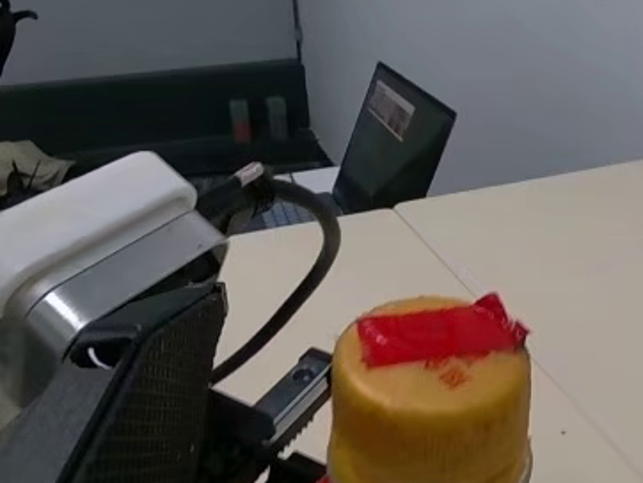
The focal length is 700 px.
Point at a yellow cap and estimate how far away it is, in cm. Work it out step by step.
Pixel: (427, 450)
Edges: (332, 423), (527, 432)
Apparent size = √((527 − 332)² + (432 − 423)²) = 195 px
True size ≈ 2.8 cm
Depth = focal length × true size / apparent size = 700 × 2.8 / 195 = 10.1 cm
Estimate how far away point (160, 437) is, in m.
0.08
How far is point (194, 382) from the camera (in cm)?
9.0
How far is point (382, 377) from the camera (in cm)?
9.5
